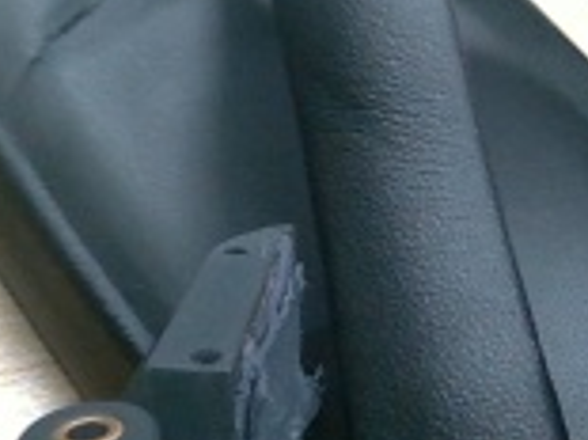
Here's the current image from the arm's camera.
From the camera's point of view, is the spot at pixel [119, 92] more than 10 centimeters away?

Yep

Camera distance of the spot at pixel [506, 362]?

8.7 centimeters

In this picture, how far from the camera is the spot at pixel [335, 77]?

10.5 centimeters

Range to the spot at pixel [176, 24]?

16.9 centimeters

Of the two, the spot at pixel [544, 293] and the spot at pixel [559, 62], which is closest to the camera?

The spot at pixel [544, 293]

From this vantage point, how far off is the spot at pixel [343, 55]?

10.6 centimeters

